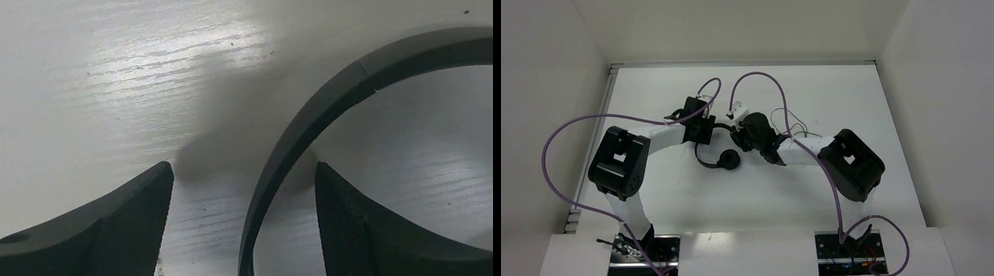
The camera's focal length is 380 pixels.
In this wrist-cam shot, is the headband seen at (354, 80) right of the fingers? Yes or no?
Yes
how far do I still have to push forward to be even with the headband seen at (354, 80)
0.5in
